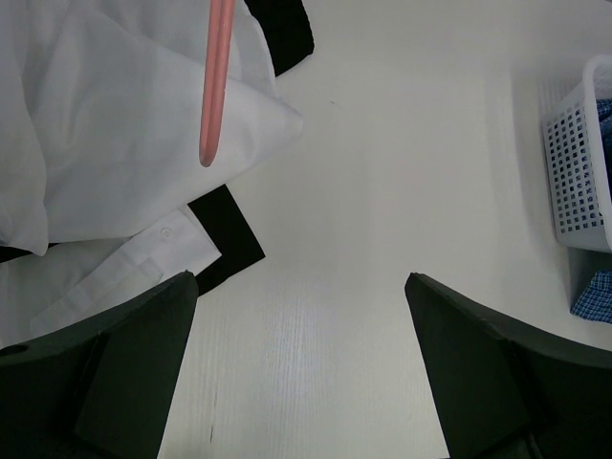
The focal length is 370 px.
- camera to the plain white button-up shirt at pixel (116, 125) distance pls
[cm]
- I'd estimate 37.2 centimetres.
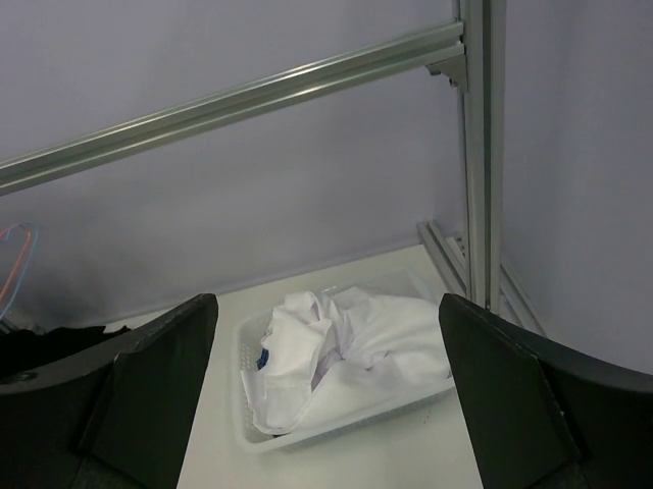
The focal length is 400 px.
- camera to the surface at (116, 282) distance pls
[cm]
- I'd estimate 95.4 centimetres.
